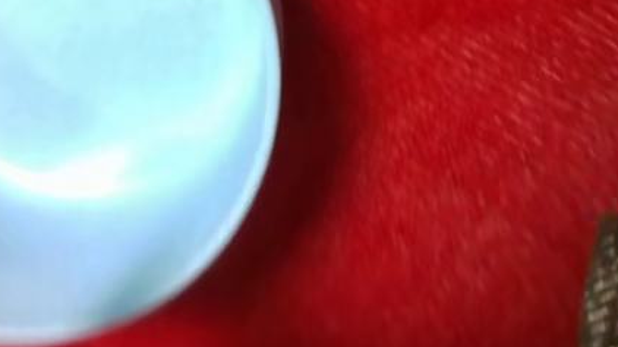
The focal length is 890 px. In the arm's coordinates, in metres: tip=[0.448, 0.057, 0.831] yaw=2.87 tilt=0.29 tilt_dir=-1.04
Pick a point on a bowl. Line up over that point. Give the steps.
Bowl: pixel (8, 43)
Spot straight below the gripper: (301, 112)
Error right in the picture: about -0.070 m
Error up in the picture: about 0.014 m
Picture right, in the arm's axes = (cos(yaw), sin(yaw)) = (cos(2.87), sin(2.87)) = (-0.963, 0.268)
Picture up, in the arm's axes = (-sin(yaw), cos(yaw)) = (-0.268, -0.963)
Move = error right * picture right + error up * picture up = -0.070 * (-0.963, 0.268) + 0.014 * (-0.268, -0.963) = (0.064, -0.032) m
Target = tip + move = (0.448, 0.057) + (0.064, -0.032) = (0.512, 0.025) m
Length of the move = sqrt(0.064^2 + (-0.032)^2) = 0.072 m
Lined up already (within 0.02 m)? 0.072 >= 0.02, so no
